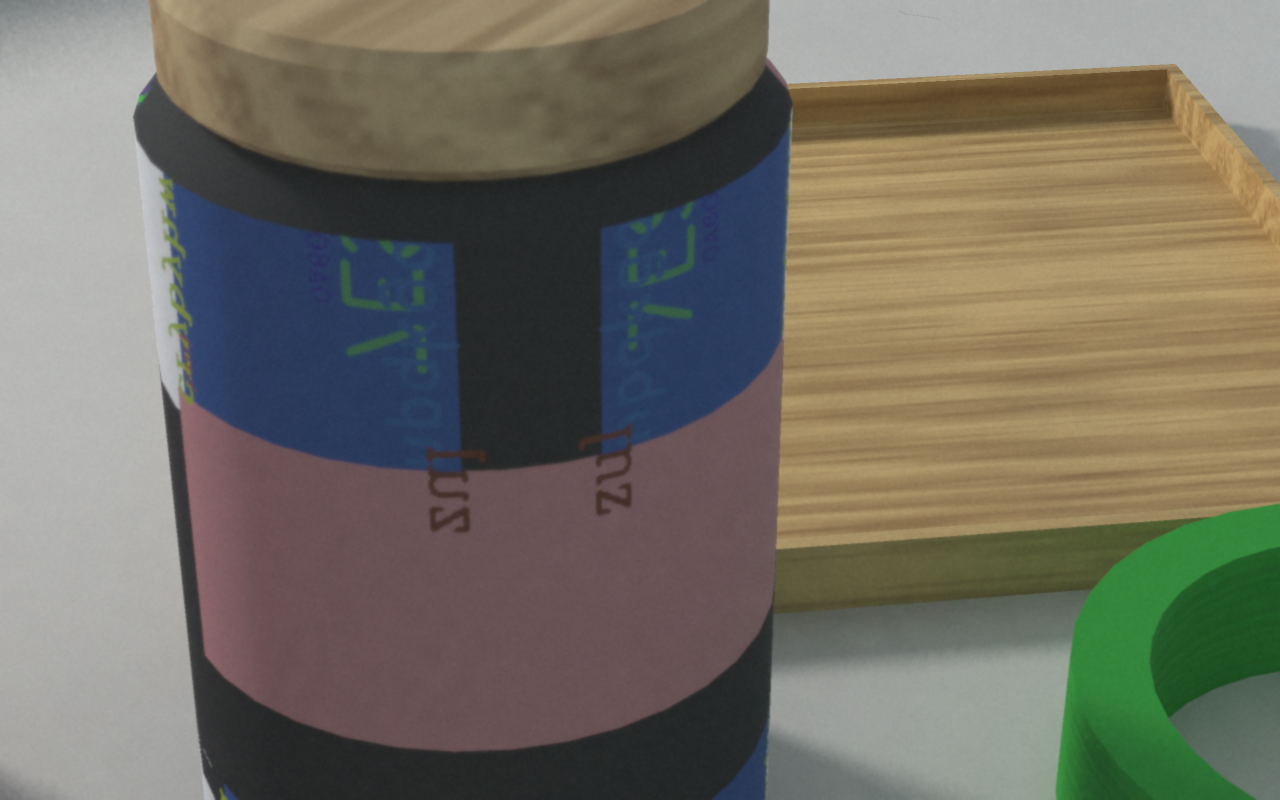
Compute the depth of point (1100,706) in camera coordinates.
34.2 centimetres
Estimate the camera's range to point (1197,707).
38.2 centimetres
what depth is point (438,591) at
29.1 centimetres
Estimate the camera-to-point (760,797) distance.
34.4 centimetres
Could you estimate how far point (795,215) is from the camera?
52.6 centimetres
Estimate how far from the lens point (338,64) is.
26.4 centimetres
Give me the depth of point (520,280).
27.2 centimetres
